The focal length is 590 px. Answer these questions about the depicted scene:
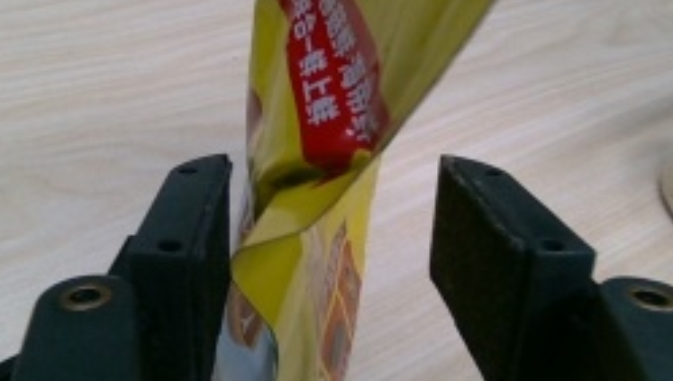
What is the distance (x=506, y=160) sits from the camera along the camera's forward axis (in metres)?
0.256

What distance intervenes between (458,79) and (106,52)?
0.163m

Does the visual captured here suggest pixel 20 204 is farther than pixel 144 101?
No

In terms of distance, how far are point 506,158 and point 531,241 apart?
7.23 inches

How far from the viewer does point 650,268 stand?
231 mm

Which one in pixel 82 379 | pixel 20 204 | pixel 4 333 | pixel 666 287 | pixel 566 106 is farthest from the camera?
pixel 566 106

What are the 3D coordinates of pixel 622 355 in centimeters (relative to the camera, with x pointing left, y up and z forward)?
(-3.2, -1.8, 6.7)

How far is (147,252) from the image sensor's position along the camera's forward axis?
0.244ft

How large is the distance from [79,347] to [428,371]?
0.133 metres

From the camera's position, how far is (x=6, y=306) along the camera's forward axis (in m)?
0.156

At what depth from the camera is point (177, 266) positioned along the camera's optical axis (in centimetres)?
7.4

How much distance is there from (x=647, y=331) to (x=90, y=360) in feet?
0.202

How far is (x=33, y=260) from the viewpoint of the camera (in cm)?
16.8

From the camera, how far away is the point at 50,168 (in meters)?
0.193

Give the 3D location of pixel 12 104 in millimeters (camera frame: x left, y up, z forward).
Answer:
(120, 32, 209)

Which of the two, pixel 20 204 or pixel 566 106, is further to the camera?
pixel 566 106

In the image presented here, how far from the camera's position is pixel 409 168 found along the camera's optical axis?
238mm

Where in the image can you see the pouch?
(317,85)
